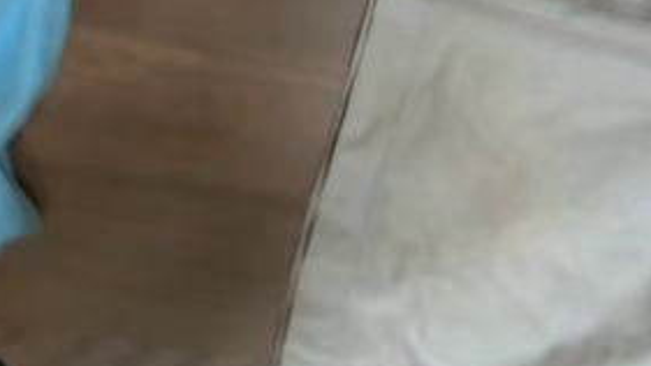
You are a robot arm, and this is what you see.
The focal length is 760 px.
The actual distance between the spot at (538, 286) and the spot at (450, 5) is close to 162 millimetres.
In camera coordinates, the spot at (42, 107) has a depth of 401 millimetres.
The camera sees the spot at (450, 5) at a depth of 398 millimetres.
